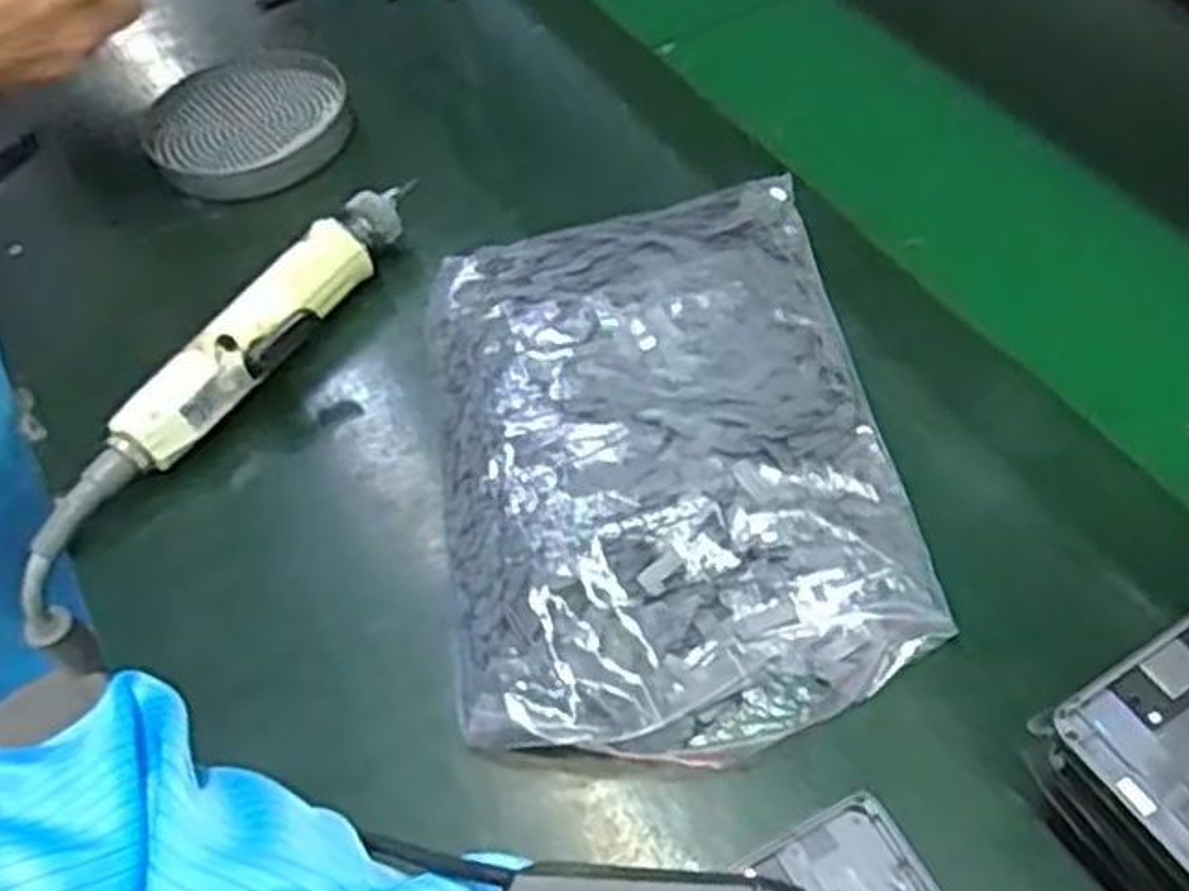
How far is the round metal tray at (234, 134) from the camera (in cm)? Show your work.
Edges: (145, 153), (347, 86)
Actual span ≈ 12.4 cm
Span in the image = √((347 - 145)² + (153 - 86)²) = 213 px
Focal length ≈ 1110 px
Depth = focal length · actual span / span in the image = 1110 · 12.4 / 213 = 64.6 cm
